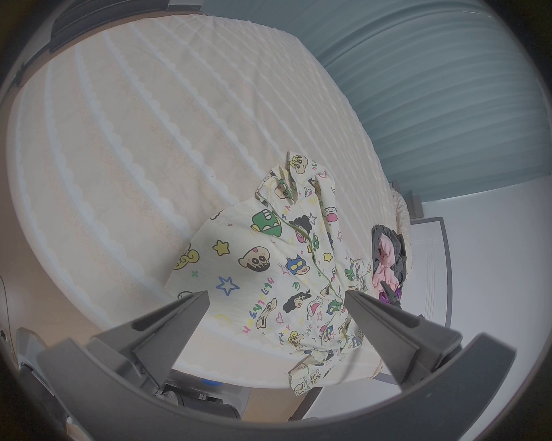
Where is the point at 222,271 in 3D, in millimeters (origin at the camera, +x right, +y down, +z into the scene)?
(-68, 66, 183)

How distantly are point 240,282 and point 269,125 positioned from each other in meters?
0.305

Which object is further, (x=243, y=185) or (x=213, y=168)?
(x=243, y=185)

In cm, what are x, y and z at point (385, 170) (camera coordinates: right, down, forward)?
(114.3, -52.2, 127.9)

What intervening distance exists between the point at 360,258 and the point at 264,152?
0.463 m

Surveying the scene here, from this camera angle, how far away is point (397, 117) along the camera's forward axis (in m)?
0.877

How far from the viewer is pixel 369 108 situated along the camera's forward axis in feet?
3.140

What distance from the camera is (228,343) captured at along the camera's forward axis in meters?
0.170

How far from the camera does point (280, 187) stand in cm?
27.1

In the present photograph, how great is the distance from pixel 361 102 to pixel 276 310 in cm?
155.7

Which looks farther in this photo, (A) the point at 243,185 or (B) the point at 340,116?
(B) the point at 340,116

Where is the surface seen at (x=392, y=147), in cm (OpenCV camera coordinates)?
(110.5, -68.4, 108.5)

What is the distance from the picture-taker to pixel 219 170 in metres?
0.210

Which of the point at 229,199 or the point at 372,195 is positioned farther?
the point at 372,195

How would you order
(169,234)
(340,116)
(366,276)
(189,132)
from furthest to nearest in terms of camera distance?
(340,116) → (366,276) → (189,132) → (169,234)

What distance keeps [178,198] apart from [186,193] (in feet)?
0.039

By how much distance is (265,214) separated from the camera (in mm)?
192

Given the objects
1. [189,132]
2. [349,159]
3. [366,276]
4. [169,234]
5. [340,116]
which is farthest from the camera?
[340,116]

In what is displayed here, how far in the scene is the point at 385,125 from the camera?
0.991 metres

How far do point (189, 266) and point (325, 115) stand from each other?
634mm

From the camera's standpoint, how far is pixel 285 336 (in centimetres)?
23.1

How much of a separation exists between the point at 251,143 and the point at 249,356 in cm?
36.6

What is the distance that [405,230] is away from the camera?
907 mm
